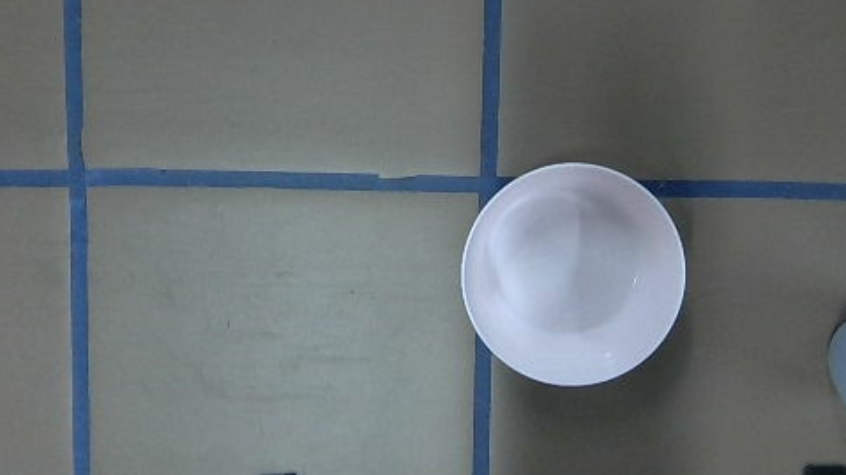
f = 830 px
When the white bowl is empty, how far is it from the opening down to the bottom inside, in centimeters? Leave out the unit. 4.1
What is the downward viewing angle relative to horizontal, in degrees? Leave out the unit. 79
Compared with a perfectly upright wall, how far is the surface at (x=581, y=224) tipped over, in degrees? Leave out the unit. 87
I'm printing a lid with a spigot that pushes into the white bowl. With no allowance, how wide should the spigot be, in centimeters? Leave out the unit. 11.2
